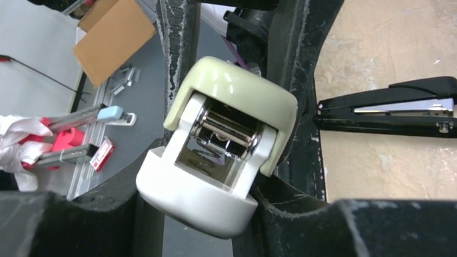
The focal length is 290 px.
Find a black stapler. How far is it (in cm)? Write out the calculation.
Position in the image: (407, 109)
Opposite edges: (393, 84), (393, 134)
Size in pixels = 134 - 84 = 50 px
True size: about 5.8 cm
Distance from the camera = focal length * true size / size in pixels = 290 * 5.8 / 50 = 33.6 cm
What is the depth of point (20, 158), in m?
0.79
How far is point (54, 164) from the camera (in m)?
0.76
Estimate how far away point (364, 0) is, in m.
0.44
